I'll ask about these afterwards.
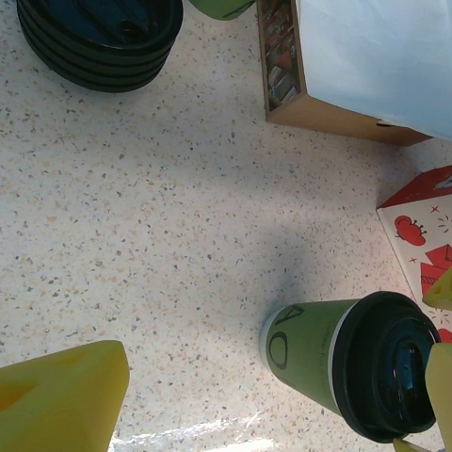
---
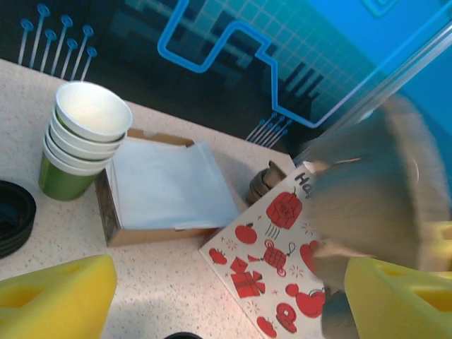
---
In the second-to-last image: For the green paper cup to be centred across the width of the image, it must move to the left.
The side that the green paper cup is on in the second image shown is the left.
